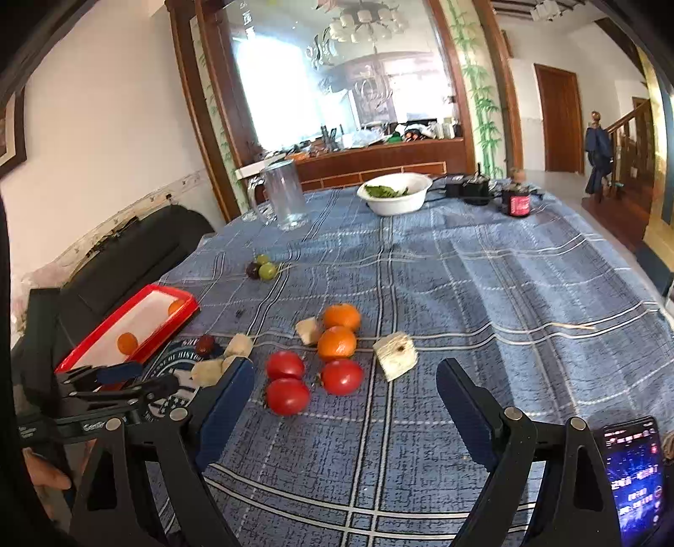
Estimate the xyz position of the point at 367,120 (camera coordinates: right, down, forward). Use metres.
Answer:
(0.127, -0.893, 1.159)

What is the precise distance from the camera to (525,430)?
0.06 metres

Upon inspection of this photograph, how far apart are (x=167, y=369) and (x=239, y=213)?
1627 millimetres

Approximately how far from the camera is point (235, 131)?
4.053 feet

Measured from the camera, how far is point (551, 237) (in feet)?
0.99

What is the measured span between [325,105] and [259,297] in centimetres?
131.9

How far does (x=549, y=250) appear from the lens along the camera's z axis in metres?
0.28

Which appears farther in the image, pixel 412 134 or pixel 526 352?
pixel 412 134

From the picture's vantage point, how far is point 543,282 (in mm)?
241

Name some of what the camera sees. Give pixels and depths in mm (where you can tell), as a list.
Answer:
- red-rimmed white tray [101, 341]
- black sofa [127, 261]: 906 mm
- red date [205, 344]: 270 mm
- phone [634, 476]
- glass mug [287, 194]

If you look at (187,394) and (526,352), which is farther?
(187,394)

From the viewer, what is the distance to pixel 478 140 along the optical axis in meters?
1.00

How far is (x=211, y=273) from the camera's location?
453 millimetres

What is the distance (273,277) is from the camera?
39.1 cm

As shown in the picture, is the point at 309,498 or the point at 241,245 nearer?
the point at 309,498

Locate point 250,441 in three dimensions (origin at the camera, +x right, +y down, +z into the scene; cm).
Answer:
(-7.5, 12.2, 17.4)

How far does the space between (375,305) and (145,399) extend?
246 mm

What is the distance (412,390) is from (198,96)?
6.317 ft
